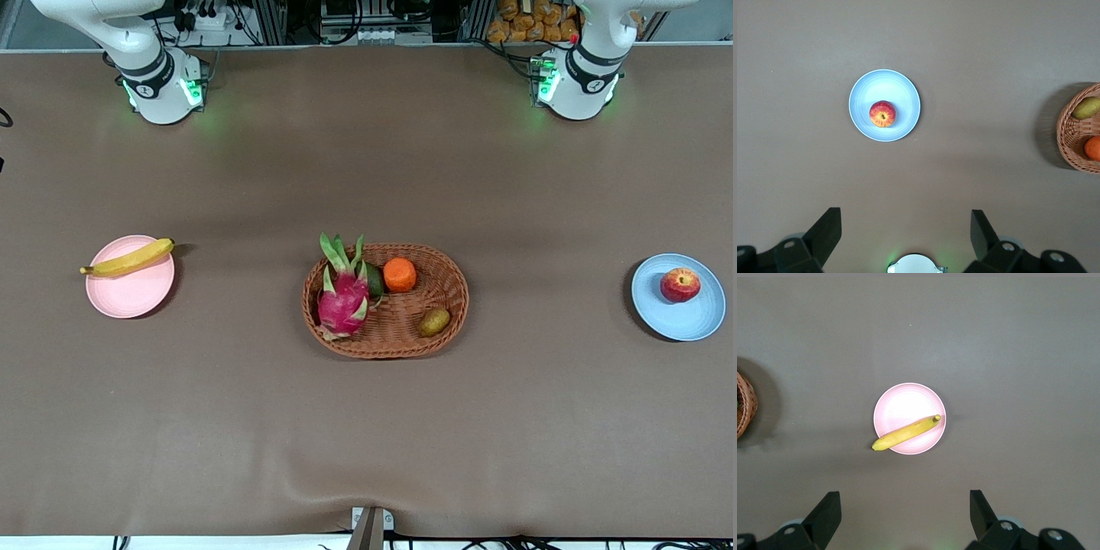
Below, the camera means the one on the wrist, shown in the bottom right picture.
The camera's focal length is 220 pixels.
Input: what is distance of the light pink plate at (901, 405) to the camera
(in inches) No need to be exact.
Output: ~24 inches
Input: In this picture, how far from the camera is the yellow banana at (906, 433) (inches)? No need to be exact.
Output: ~23 inches
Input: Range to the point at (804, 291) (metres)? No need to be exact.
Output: ~0.57 metres
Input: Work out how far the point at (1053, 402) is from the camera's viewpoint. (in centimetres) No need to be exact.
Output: ~62 centimetres
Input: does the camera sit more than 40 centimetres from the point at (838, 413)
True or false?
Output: True
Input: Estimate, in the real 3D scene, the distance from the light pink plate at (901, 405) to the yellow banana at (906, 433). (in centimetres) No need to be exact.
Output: ~8 centimetres
